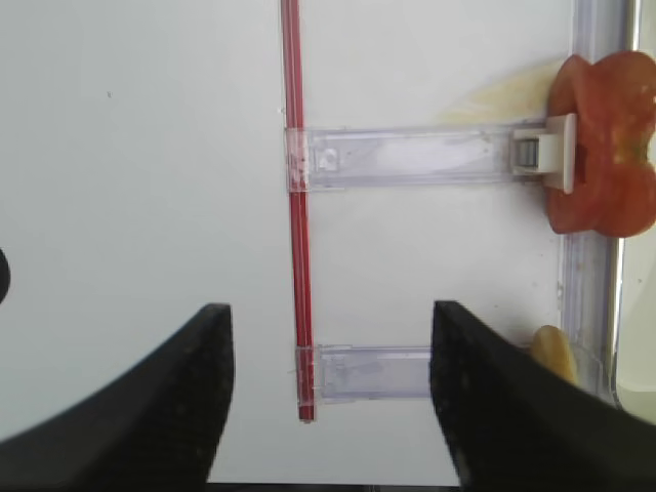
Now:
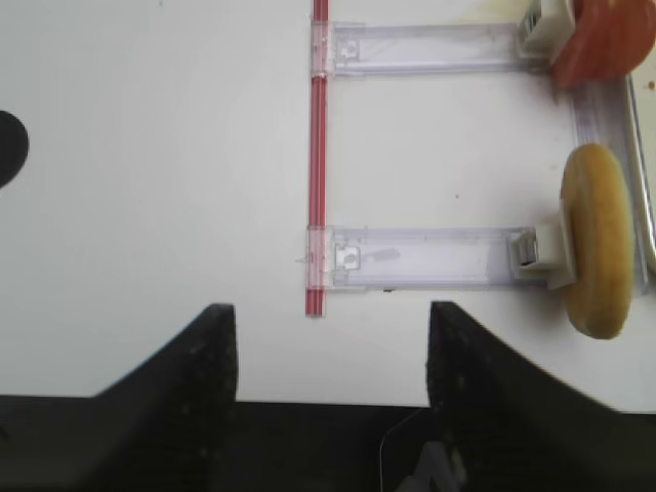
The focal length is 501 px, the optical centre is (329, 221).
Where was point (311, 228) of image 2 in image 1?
[299, 348]
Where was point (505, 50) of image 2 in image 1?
[499, 157]
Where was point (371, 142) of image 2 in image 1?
[354, 261]
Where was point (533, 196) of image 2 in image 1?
[511, 314]
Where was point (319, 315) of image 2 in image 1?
[311, 419]
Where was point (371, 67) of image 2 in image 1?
[353, 177]
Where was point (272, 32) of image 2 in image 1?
[241, 135]
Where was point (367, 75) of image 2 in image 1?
[349, 186]
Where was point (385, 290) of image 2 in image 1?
[370, 399]
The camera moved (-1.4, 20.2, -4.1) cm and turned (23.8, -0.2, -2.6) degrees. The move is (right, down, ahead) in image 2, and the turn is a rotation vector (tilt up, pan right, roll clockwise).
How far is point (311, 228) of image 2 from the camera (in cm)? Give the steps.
Same point in image 1: (299, 348)
Lens distortion: small
With the camera's turn undone = (299, 348) rotated by (-23.8, 0.2, 2.6) degrees = (282, 611)
Parallax in y = 611 - 228 = 383 px
Pixels from centre = 611 - 221 = 390 px
Depth = (focal length * move down - pixels from centre * move ahead) / parallax = (501 * 20.2 - 390 * (-4.1)) / 383 = (10120.2 - (-1599)) / 383 = 11719.2 / 383 = 30.6 cm
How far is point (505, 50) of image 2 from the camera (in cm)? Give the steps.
Same point in image 1: (499, 157)
Lens distortion: small
With the camera's turn undone = (499, 157) rotated by (-23.8, 0.2, 2.6) degrees = (505, 378)
Parallax in y = 378 - 50 = 328 px
Pixels from centre = 378 - 221 = 157 px
Depth = (focal length * move down - pixels from centre * move ahead) / parallax = (501 * 20.2 - 157 * (-4.1)) / 328 = (10120.2 - (-643.7)) / 328 = 10763.9 / 328 = 32.8 cm
